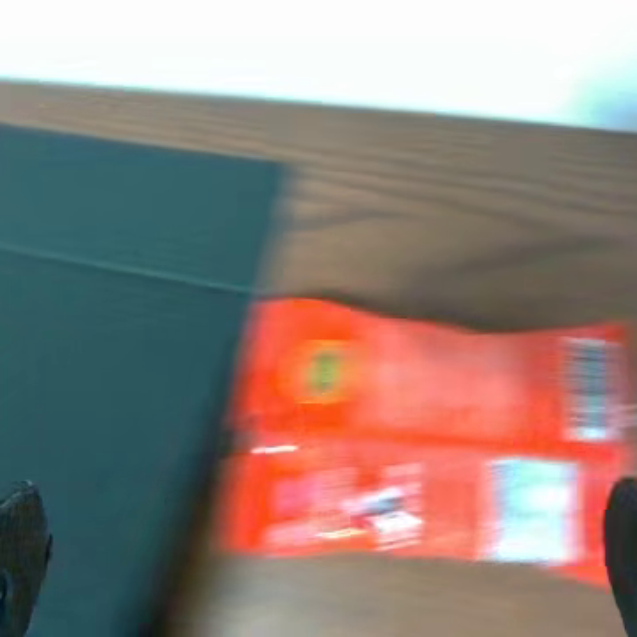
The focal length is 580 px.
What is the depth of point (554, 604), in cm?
24.1
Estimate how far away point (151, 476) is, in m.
0.271
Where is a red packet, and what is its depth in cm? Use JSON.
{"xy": [436, 443], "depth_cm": 23.7}
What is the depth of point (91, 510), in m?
0.268
